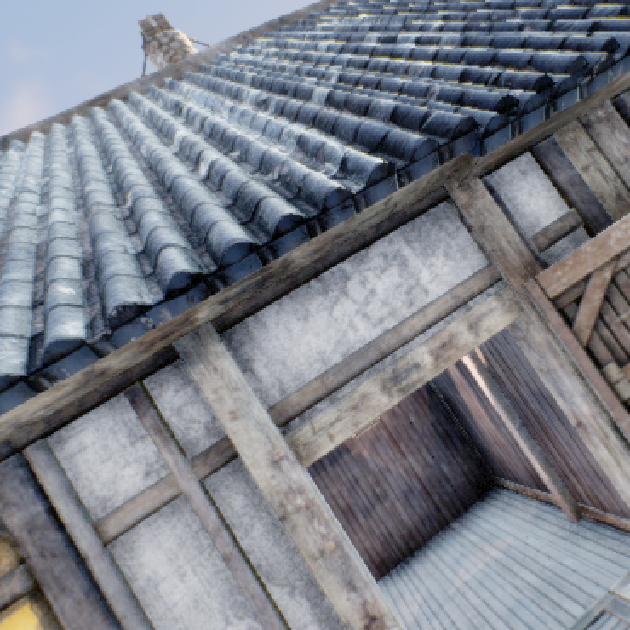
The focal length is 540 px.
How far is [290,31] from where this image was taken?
543cm

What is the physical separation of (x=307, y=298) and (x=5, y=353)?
1.09 m

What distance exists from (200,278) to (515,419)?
432 centimetres

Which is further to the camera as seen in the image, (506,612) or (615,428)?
(506,612)

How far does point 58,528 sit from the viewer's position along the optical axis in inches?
87.4

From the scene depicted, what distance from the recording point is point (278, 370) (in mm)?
2367

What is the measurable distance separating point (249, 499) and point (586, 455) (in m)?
3.26

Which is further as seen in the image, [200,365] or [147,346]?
[200,365]

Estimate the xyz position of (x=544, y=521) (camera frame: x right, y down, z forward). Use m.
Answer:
(2.42, 2.16, 5.56)

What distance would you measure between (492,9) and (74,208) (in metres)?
2.69

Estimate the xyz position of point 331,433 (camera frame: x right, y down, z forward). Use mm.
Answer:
(85, 479, 2303)

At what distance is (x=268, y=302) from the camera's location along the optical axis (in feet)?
7.76

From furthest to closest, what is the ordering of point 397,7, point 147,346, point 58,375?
1. point 397,7
2. point 147,346
3. point 58,375

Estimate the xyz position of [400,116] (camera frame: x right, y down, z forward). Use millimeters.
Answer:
(369, -839, 2210)

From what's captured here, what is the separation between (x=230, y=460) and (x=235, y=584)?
46cm

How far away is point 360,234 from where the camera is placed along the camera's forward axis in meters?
2.43

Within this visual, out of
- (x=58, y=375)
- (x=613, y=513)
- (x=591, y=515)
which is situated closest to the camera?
(x=58, y=375)

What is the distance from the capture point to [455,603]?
5.34 metres

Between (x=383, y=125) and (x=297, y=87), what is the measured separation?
1.19m

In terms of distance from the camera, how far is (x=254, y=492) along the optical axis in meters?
2.28

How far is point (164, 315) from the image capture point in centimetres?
181

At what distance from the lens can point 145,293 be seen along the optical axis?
184 centimetres
